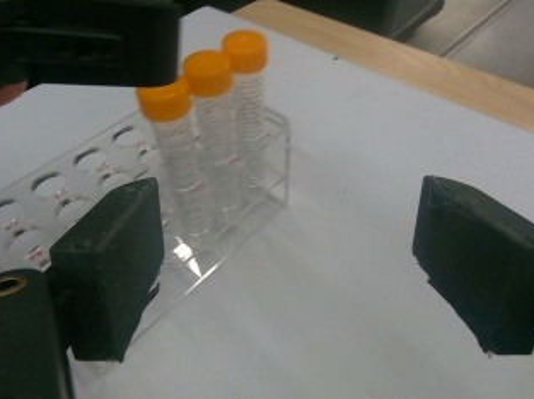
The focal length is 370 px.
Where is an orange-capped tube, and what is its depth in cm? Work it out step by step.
Position in the image: (166, 104)
Opposite edges: (141, 107), (189, 95)
Apparent size = √((189 - 141)² + (107 - 95)²) = 49 px
Actual size ≈ 1.9 cm
Distance = focal length × actual size / apparent size = 370 × 1.9 / 49 = 14.3 cm
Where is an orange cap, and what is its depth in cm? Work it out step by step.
Position in the image: (243, 43)
Opposite edges: (224, 52), (267, 52)
Apparent size = 267 - 224 = 43 px
Actual size ≈ 1.9 cm
Distance = focal length × actual size / apparent size = 370 × 1.9 / 43 = 16.3 cm
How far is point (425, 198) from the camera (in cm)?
9.4
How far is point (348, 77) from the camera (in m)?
0.36
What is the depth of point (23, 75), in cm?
9.7
